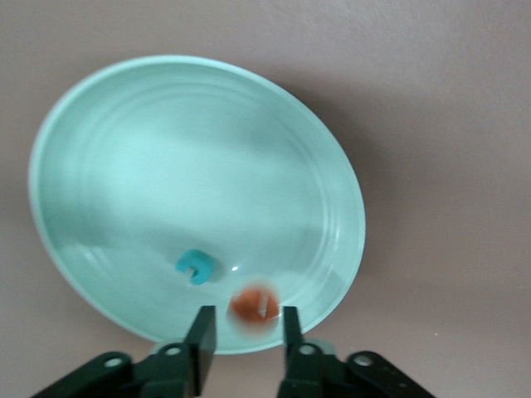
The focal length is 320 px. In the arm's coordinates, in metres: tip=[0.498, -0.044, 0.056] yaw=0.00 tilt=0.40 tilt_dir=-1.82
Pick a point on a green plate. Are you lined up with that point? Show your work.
Green plate: at (182, 157)
Going straight down, the gripper lands at: (249, 314)
Error right in the picture: about -0.047 m
Error up in the picture: about 0.066 m
Picture right, in the arm's axes = (cos(yaw), sin(yaw)) = (cos(0.00), sin(0.00)) = (1.000, 0.000)
Picture up, in the arm's axes = (-sin(yaw), cos(yaw)) = (0.000, 1.000)
Move = error right * picture right + error up * picture up = -0.047 * (1.000, 0.000) + 0.066 * (0.000, 1.000) = (-0.047, 0.066) m
New position = tip + move = (0.498, -0.044) + (-0.047, 0.066) = (0.451, 0.022) m
Distance to move = sqrt((-0.047)^2 + 0.066^2) = 0.081 m
Lined up (within 0.02 m)? 0.081 >= 0.02, so no
